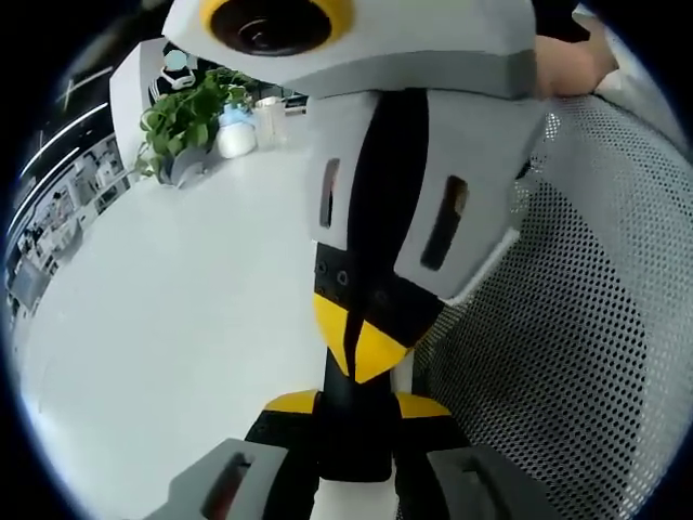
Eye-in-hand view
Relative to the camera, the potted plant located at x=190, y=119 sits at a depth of 343mm.
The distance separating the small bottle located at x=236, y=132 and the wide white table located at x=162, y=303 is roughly 483mm.
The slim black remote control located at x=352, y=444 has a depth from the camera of 79mm.
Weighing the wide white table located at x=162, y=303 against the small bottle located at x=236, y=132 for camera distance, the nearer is the wide white table.
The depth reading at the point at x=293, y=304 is 177mm.
